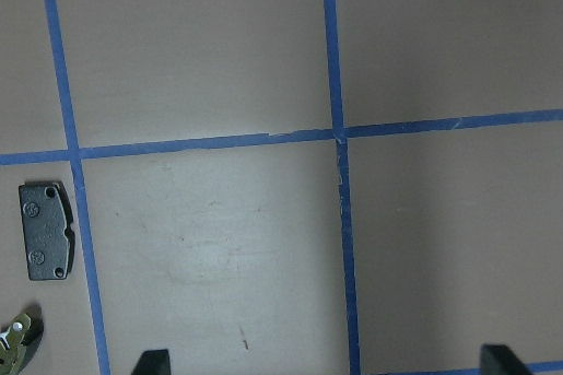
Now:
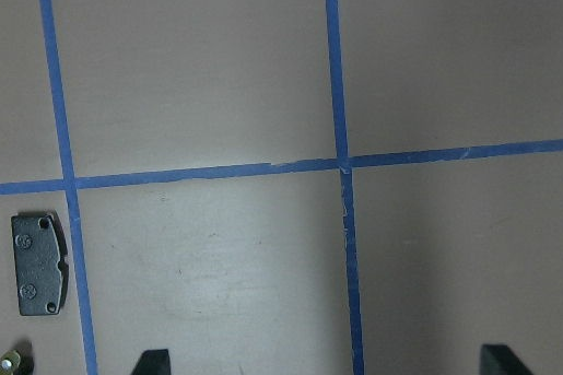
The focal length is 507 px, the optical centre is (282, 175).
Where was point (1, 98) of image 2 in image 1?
[5, 71]
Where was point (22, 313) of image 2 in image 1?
[31, 278]
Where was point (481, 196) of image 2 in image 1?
[472, 165]
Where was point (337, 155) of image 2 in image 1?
[333, 126]
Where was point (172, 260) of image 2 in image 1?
[174, 227]
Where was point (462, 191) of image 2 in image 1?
[454, 160]
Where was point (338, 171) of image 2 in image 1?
[334, 141]
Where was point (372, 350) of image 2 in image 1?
[365, 311]
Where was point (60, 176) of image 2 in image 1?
[65, 147]
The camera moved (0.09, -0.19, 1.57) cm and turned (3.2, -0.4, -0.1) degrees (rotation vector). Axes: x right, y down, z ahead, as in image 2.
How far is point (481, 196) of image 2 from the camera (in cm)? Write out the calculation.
In image 1: (472, 165)
Lens distortion: small
Corrected for the turn = (472, 165) rotated by (-3.2, 0.4, 0.1) degrees = (476, 194)
Shift in x = 476 - 481 = -5 px, too small to triangulate
Estimated depth: about 43.8 cm
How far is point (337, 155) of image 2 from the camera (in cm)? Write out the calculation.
In image 1: (333, 126)
Lens distortion: small
Corrected for the turn = (333, 126) rotated by (-3.2, 0.4, 0.1) degrees = (336, 155)
Shift in x = 336 - 337 = -1 px, too small to triangulate
Estimated depth: about 43.7 cm
